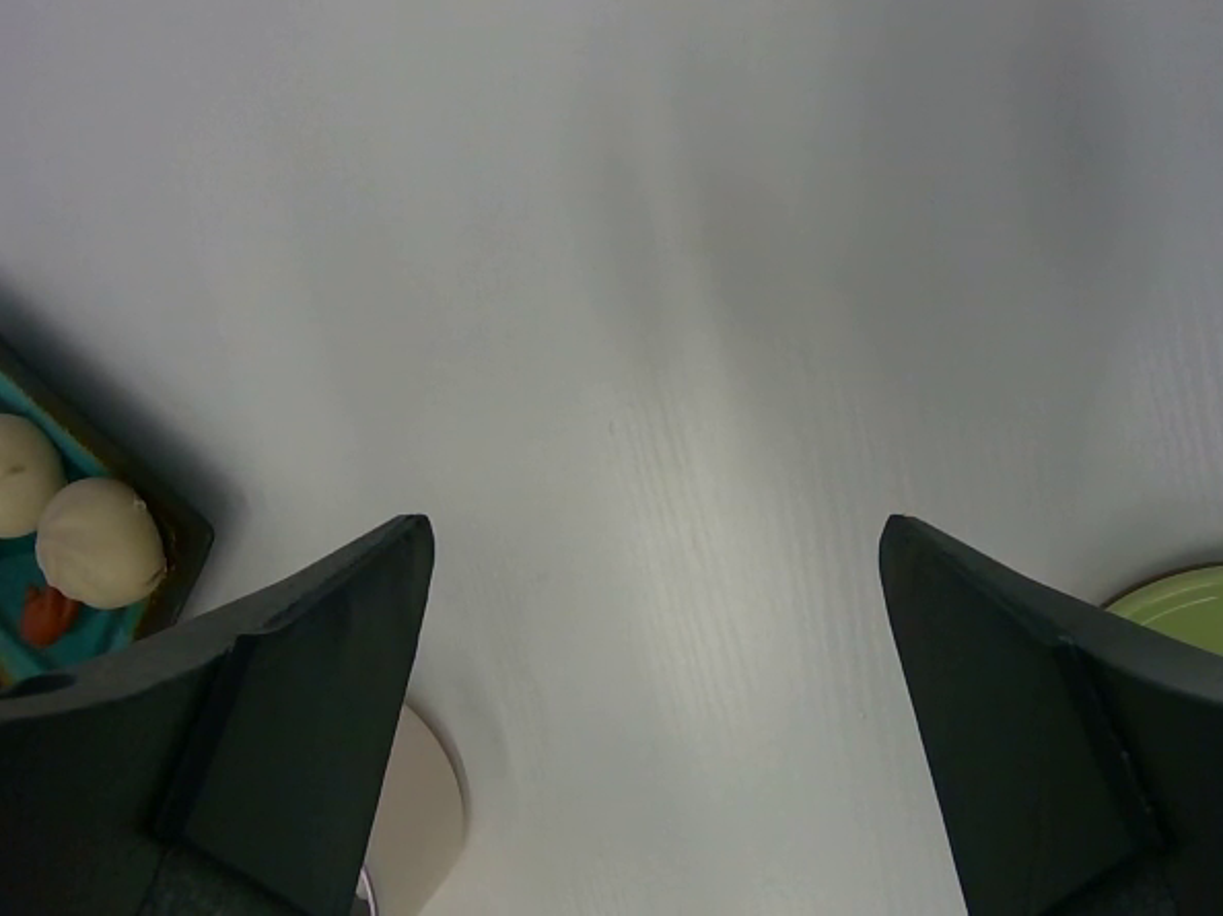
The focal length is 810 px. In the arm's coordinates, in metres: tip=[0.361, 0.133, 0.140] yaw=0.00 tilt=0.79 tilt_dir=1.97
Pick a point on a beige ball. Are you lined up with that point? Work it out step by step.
Beige ball: at (99, 540)
Where the gripper would land, going straight down: (797, 431)
Offset right in the image ~ -0.286 m
Offset up in the image ~ -0.055 m
Image right, in the arm's axes = (cos(yaw), sin(yaw)) = (cos(0.00), sin(0.00)) = (1.000, 0.000)
Image up, in the arm's axes = (-sin(yaw), cos(yaw)) = (0.000, 1.000)
Move = offset right * image right + offset up * image up = -0.286 * (1.000, 0.000) + (-0.055) * (0.000, 1.000) = (-0.286, -0.055) m
Goal = tip + move = (0.361, 0.133) + (-0.286, -0.055) = (0.075, 0.078) m
Length of the move = sqrt((-0.286)**2 + (-0.055)**2) = 0.291 m
Lined up (within 0.02 m)? 0.291 >= 0.02, so no
